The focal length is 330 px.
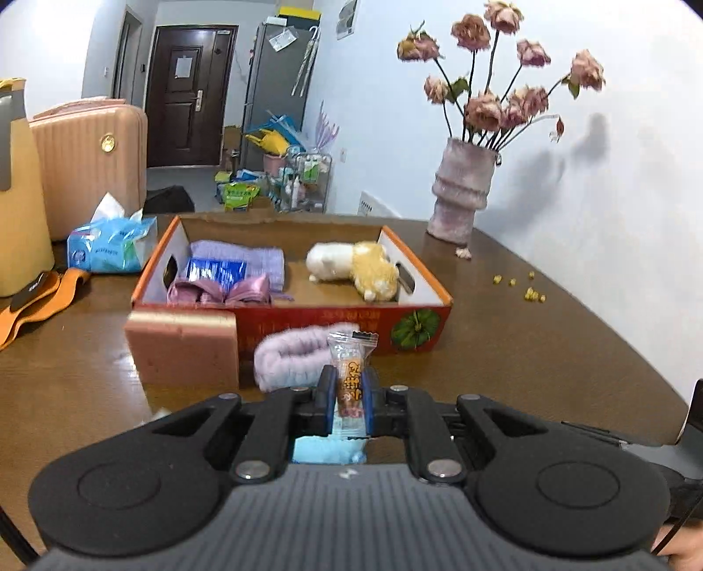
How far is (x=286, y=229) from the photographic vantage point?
0.49 metres

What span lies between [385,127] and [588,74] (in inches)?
45.77

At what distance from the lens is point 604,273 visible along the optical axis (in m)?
0.57

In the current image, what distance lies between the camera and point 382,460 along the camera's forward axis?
25.1 cm

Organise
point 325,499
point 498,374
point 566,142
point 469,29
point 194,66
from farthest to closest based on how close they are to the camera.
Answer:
point 194,66, point 566,142, point 469,29, point 498,374, point 325,499

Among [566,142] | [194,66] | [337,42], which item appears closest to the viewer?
[566,142]

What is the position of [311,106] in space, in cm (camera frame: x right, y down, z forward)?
(-35.2, -167.0, 257.7)

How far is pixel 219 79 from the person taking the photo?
3567 mm

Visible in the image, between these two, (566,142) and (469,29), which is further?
(566,142)

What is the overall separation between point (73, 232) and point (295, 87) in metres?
2.90

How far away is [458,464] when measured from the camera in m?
0.06

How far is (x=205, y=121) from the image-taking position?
383.4 centimetres

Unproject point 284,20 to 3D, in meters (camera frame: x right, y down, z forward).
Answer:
(-0.607, -2.480, 2.174)

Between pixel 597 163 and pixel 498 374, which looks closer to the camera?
pixel 498 374

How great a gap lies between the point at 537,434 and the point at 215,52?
5028mm

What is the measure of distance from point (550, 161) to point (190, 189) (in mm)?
3504

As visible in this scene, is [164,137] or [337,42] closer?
[337,42]

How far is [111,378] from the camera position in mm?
254

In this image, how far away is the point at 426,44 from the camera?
1.328 feet

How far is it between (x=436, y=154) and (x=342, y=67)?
4.514ft

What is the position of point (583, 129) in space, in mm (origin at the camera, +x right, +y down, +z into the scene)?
(551, -387, 559)

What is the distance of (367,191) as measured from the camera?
1.66m
